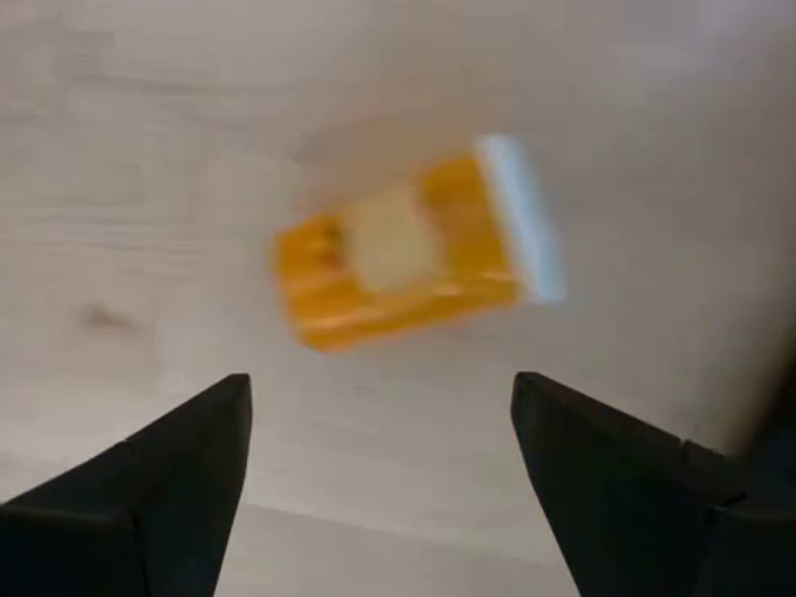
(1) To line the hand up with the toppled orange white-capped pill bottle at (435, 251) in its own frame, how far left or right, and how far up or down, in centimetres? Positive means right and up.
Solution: +1.4, +2.2
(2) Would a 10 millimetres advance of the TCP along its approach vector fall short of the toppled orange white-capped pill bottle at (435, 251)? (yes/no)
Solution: Yes
